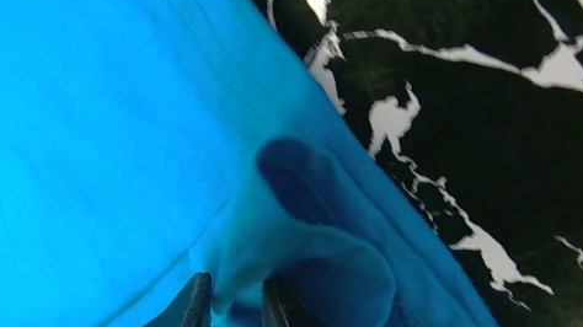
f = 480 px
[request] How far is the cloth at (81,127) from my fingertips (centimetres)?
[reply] The gap is 8 centimetres.
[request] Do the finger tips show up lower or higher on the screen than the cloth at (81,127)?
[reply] The finger tips are lower in the image.
